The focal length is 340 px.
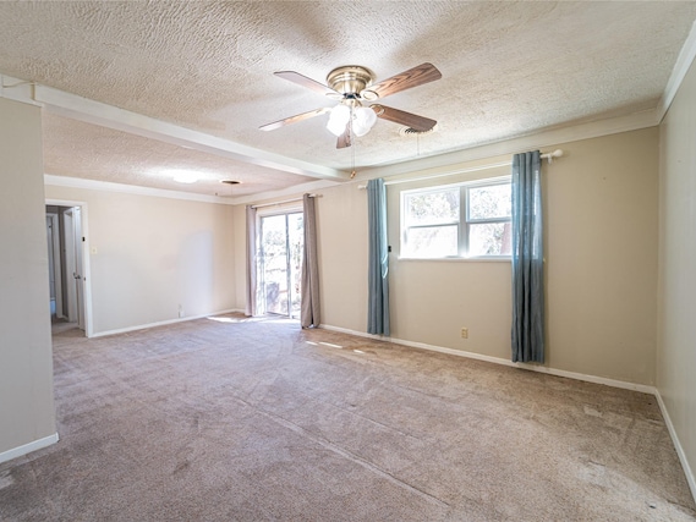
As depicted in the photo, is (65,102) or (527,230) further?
(527,230)

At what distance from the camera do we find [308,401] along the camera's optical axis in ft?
9.45

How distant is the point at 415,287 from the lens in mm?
4402

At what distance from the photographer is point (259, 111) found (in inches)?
105

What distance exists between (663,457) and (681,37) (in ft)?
7.82

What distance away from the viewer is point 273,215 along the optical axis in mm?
6563

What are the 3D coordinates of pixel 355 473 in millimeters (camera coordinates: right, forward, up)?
(41, 1962, -1221)

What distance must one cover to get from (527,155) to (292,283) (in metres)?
4.34

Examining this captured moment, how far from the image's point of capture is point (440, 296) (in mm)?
4180

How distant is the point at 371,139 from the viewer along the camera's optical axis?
348 centimetres

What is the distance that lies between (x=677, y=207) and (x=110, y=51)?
3.59 m

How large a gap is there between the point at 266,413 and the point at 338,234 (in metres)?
3.06

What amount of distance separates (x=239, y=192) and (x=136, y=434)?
187 inches

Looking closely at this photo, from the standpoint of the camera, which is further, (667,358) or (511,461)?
(667,358)

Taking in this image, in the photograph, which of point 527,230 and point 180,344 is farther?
point 180,344

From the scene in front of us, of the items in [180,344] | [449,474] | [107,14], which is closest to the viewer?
[107,14]

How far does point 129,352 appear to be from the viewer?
426 cm

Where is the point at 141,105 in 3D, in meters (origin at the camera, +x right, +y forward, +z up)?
(-1.55, 2.53, 1.16)

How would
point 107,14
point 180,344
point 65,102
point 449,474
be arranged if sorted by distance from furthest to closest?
1. point 180,344
2. point 65,102
3. point 449,474
4. point 107,14

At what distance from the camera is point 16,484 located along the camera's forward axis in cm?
186

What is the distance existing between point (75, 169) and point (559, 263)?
18.8ft

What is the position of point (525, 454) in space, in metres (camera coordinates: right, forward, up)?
(1.10, 2.14, -1.20)

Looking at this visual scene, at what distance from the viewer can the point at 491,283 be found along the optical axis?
380 cm
